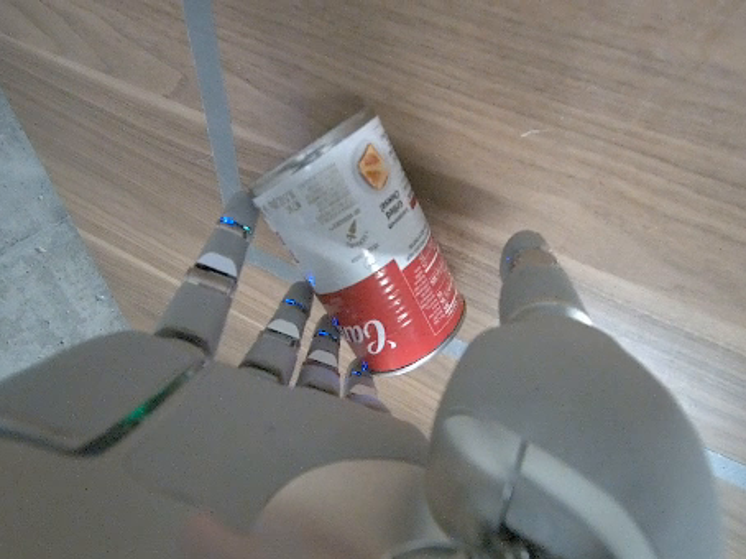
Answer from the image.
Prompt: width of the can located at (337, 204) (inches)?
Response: Close to 2.2 inches.

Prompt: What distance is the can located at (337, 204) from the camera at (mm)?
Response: 145 millimeters from the camera.

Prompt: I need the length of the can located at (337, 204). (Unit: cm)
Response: It measures roughly 10.1 centimeters.

